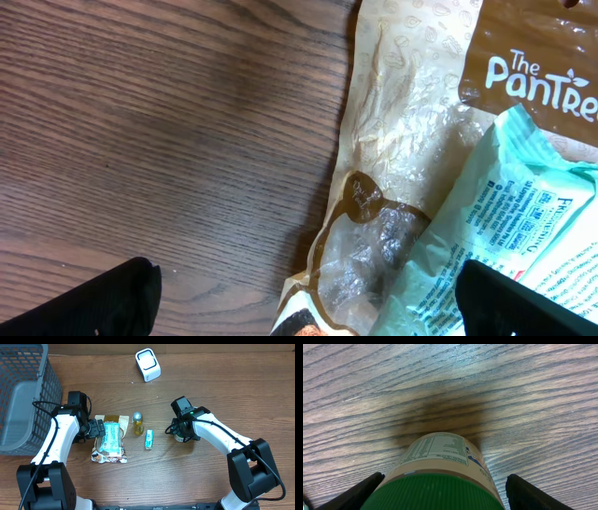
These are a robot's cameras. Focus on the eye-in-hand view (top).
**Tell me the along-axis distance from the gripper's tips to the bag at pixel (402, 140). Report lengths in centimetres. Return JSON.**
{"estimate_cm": 4.2}

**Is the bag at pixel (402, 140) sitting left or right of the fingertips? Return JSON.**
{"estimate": "right"}

